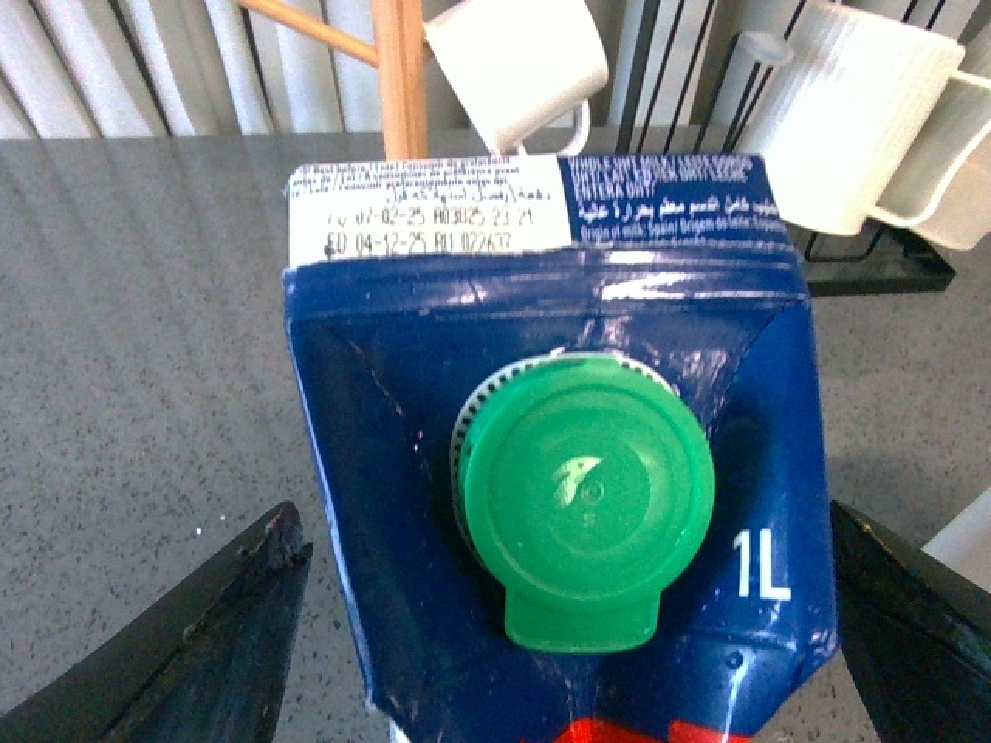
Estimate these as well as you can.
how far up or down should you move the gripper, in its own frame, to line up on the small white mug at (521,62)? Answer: up 5.5 centimetres
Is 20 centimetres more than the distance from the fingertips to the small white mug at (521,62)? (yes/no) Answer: no
